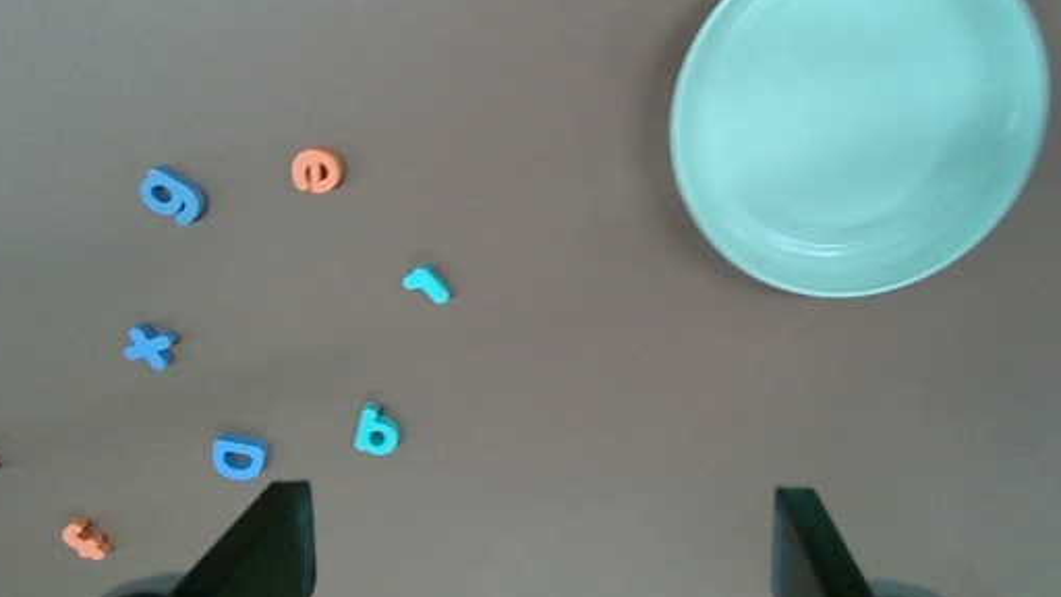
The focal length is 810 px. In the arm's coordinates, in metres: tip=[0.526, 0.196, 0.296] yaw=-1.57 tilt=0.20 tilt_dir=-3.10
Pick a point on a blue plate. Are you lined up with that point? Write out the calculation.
Blue plate: at (858, 127)
Going straight down, the gripper lands at: (574, 156)
Error right in the picture: about 0.157 m
Error up in the picture: about 0.016 m
Picture right, in the arm's axes = (cos(yaw), sin(yaw)) = (cos(-1.57), sin(-1.57)) = (0.001, -1.000)
Picture up, in the arm's axes = (-sin(yaw), cos(yaw)) = (1.000, 0.001)
Move = error right * picture right + error up * picture up = 0.157 * (0.001, -1.000) + 0.016 * (1.000, 0.001) = (0.016, -0.157) m
Goal = tip + move = (0.526, 0.196) + (0.016, -0.157) = (0.542, 0.039) m
Length of the move = sqrt(0.016^2 + (-0.157)^2) = 0.158 m
Lined up (within 0.02 m)? 0.158 >= 0.02, so no
